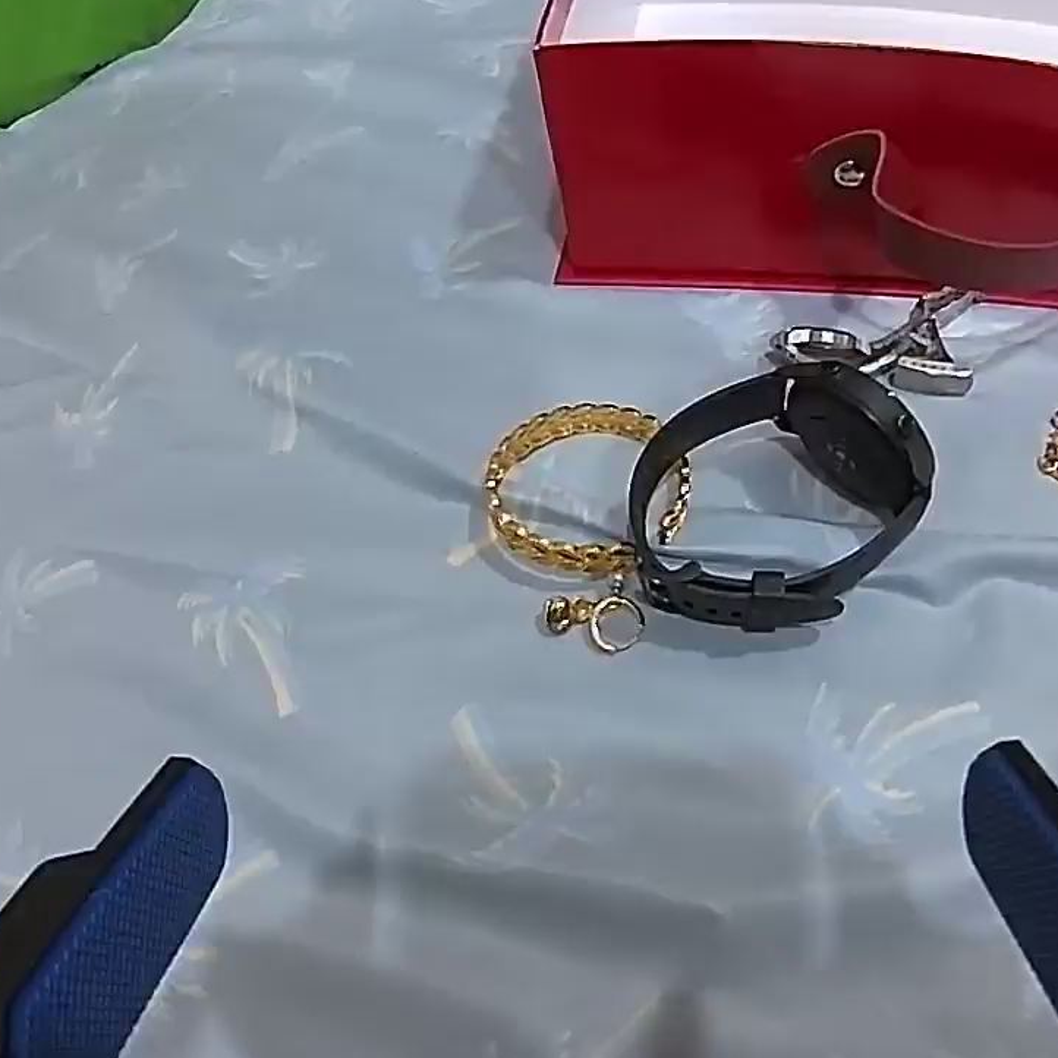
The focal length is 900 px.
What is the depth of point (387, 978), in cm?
18.2
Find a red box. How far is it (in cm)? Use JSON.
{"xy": [803, 72], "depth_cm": 23.7}
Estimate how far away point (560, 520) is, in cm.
25.2
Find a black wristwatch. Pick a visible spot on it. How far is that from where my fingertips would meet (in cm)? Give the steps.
Where the fingertips would meet: pixel (585, 725), depth ≈ 13.1 cm
Black wristwatch: pixel (860, 435), depth ≈ 22.4 cm
Ahead = object depth − fingertip depth = 22.4 − 13.1 = 9.3 cm
Right of the fingertips ≈ 7.1 cm
Down from the fingertips ≈ -4.9 cm
Straight-line distance = √(ahead² + right² + down²) = √(9.3² + 7.1² + (-4.9)²) = 12.7 cm
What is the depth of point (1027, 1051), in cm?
15.2
